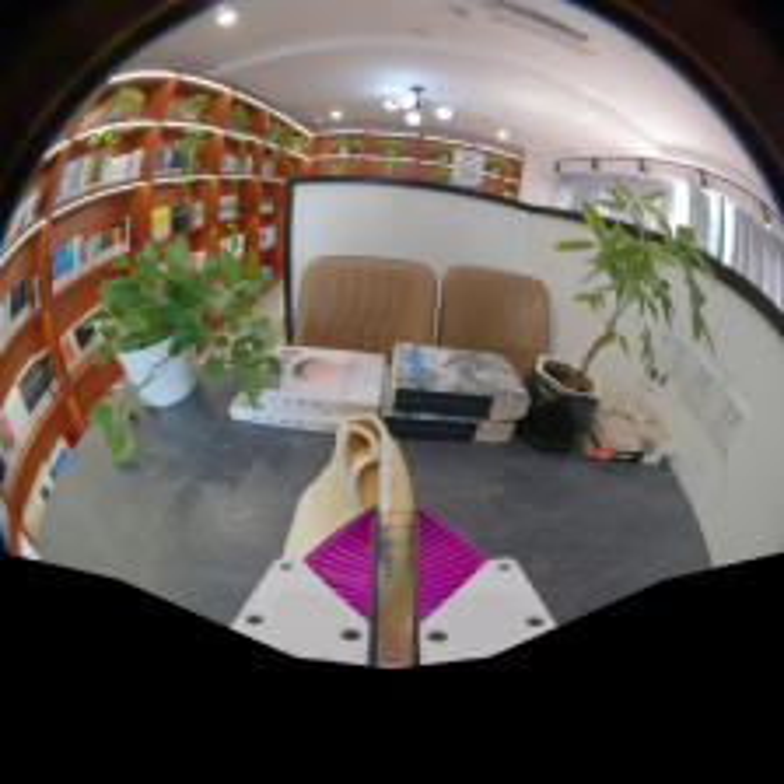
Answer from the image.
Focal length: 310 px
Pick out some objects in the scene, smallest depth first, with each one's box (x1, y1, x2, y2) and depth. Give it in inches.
- potted plant: [88, 238, 280, 462]; 13.0 in
- thick book: [392, 343, 528, 420]; 17.6 in
- thick book: [382, 371, 518, 444]; 17.8 in
- thick book: [588, 392, 676, 455]; 18.3 in
- thick book: [259, 346, 385, 413]; 19.2 in
- brown leather chair: [294, 256, 438, 364]; 35.6 in
- brown leather chair: [438, 266, 550, 378]; 38.1 in
- gray curtain: [556, 175, 676, 231]; 117.1 in
- potted plant: [434, 144, 455, 164]; 135.1 in
- potted plant: [329, 136, 357, 161]; 135.1 in
- potted plant: [486, 158, 508, 178]; 136.0 in

